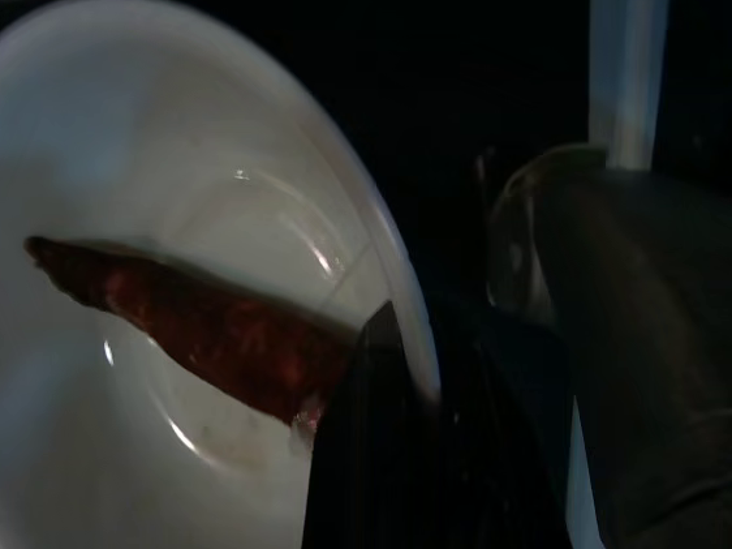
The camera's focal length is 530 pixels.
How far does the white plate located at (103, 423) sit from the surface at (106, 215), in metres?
The distance separating the surface at (106, 215) and the white plate located at (103, 423) is roughly 0.06 m.
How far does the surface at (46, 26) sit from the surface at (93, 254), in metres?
The distance separating the surface at (93, 254) and the surface at (46, 26) is roughly 0.07 m.
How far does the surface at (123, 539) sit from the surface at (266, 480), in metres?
The distance separating the surface at (266, 480) and the surface at (123, 539) is roughly 0.04 m.
